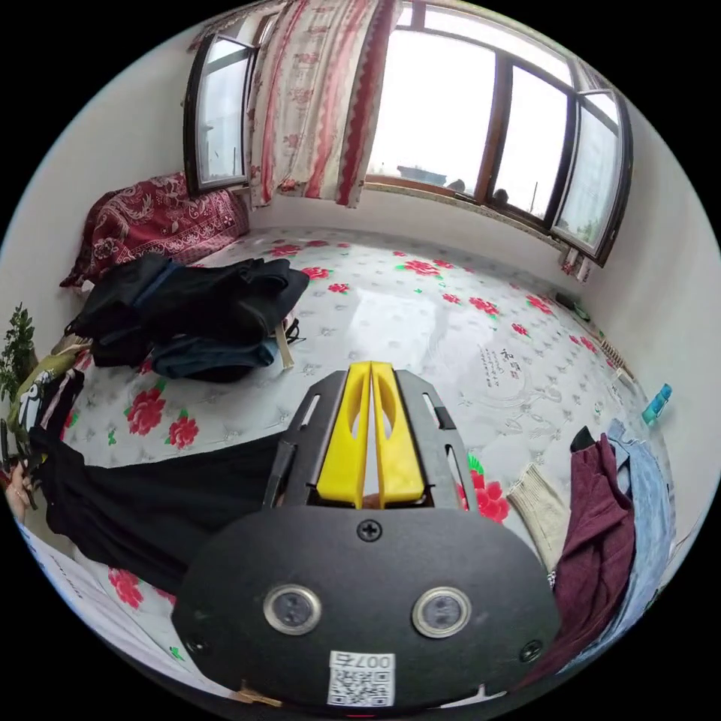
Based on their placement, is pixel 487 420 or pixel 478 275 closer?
pixel 487 420

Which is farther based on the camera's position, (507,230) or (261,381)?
(507,230)

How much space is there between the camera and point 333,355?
1.667 feet

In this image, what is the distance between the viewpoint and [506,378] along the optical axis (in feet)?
1.708

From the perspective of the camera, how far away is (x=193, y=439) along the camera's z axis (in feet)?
1.066

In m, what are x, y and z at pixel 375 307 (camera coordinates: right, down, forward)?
(0.046, -0.198, 0.669)

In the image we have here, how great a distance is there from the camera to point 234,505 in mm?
265

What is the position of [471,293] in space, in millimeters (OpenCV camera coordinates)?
(499, -343, 853)

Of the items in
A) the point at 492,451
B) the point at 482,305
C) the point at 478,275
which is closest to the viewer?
the point at 492,451

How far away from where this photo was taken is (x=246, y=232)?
122.3cm

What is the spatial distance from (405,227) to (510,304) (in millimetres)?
772

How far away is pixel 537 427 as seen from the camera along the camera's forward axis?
16.45 inches

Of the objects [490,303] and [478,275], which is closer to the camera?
[490,303]

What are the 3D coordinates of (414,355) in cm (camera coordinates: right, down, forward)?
(13.8, -3.4, 53.7)

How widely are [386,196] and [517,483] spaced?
55.92 inches

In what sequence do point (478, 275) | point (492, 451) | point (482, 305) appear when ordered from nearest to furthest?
point (492, 451) → point (482, 305) → point (478, 275)

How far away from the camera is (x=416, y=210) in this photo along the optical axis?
3.379ft

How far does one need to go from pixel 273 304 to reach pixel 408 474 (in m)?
0.378

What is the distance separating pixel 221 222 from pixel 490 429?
172.4 centimetres

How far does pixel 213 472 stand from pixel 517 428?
64.5cm

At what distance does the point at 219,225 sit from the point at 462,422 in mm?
1642

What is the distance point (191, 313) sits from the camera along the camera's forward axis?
31.0cm

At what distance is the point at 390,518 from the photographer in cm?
4.6
